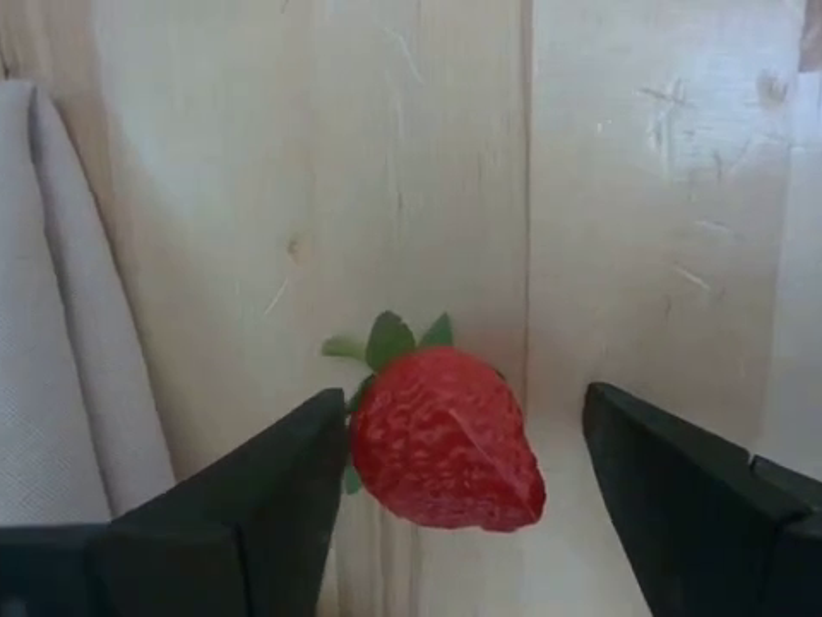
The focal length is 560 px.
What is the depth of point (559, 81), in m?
0.102
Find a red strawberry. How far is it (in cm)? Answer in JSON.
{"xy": [439, 439], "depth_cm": 9.0}
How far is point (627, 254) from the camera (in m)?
0.105
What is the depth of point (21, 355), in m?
0.118
